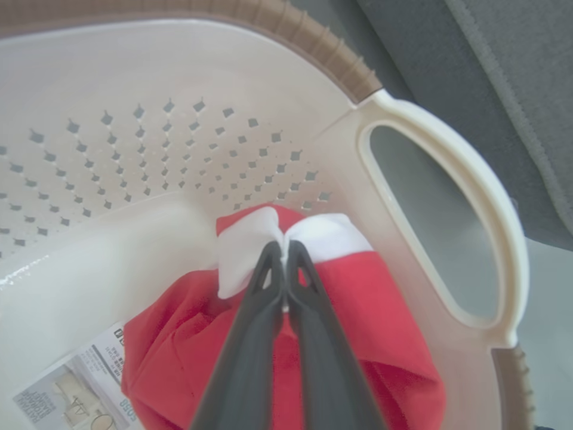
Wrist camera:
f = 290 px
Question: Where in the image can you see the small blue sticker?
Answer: can't see any small blue sticker

Question: At which pixel can you see the sticker, and how far away, in centimeters?
Answer: (x=80, y=388), 18 cm

